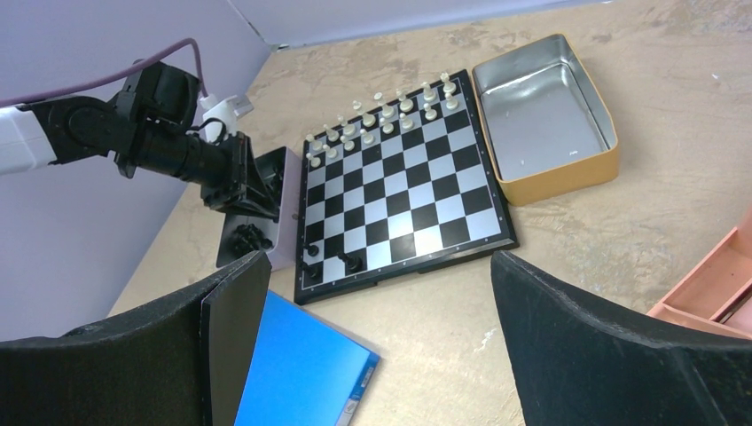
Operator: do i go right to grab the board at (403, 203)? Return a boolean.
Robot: True
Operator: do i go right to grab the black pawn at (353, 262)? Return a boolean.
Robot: False
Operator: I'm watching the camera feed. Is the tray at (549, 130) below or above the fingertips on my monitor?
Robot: Above
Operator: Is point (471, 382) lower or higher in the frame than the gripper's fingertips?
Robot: Lower
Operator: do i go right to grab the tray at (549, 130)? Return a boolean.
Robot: True
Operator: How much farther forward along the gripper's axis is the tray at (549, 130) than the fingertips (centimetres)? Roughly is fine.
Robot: 28
